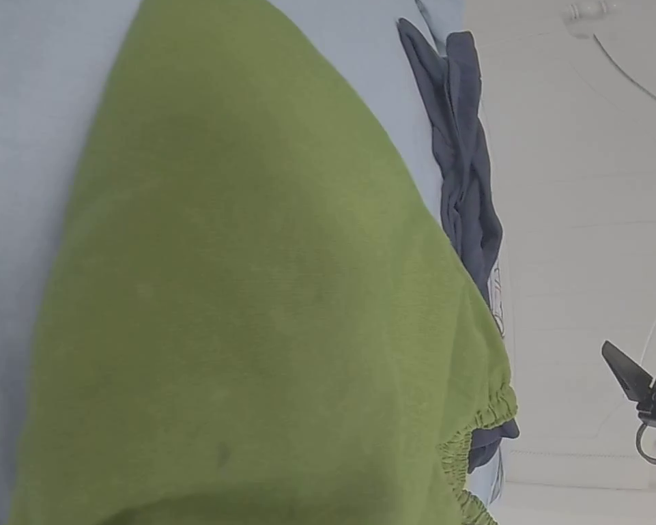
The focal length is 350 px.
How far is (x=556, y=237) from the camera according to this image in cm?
81.6

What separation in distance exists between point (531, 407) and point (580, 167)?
0.613 meters

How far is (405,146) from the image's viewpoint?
332mm

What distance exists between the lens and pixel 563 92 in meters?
0.909

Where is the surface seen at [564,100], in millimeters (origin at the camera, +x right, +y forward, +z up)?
(655, 900, 488)

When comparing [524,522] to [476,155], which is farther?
[524,522]

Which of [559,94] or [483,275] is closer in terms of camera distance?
[483,275]

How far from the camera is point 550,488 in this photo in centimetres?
63.3

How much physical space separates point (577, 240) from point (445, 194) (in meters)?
0.562

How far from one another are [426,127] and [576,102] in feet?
2.534

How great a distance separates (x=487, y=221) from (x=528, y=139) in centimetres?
64.6

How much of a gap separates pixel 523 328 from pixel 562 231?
10.19 inches

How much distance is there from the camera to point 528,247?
0.845m

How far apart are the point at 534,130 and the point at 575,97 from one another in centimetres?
16.4

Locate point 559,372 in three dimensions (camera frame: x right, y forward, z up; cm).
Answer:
(54.2, 71.9, -22.1)

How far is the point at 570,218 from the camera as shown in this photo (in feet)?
2.657

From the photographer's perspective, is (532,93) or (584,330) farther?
(532,93)

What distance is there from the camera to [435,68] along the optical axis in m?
0.455

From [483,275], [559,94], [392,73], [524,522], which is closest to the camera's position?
[392,73]

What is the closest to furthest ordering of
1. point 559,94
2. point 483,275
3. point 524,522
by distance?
point 483,275 → point 524,522 → point 559,94

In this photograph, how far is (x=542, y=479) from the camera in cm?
65.0

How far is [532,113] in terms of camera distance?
0.946 metres

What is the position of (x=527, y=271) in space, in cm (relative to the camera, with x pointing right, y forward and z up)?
(48.8, 82.9, -0.1)
